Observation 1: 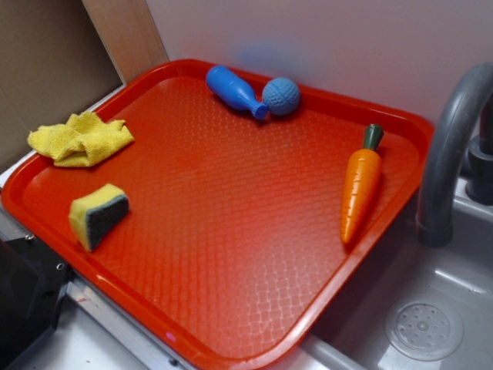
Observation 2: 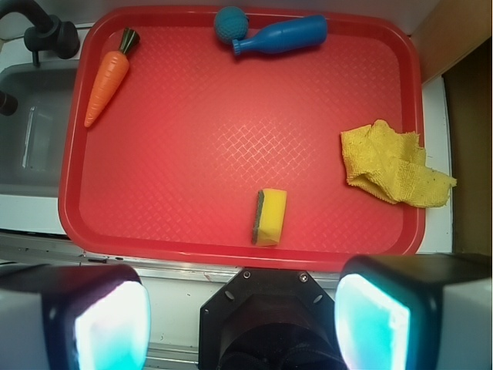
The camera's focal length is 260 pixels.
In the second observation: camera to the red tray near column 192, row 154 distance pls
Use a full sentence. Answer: From the lens, the red tray near column 192, row 154 is about 30 cm away.
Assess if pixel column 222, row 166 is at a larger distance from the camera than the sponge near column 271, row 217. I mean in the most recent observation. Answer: Yes
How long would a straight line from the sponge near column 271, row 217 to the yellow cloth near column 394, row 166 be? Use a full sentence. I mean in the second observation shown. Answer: From the sponge near column 271, row 217 to the yellow cloth near column 394, row 166 it is 16 cm.
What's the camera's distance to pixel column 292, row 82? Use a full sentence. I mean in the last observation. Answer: The distance from the camera to pixel column 292, row 82 comes out to 31 cm.
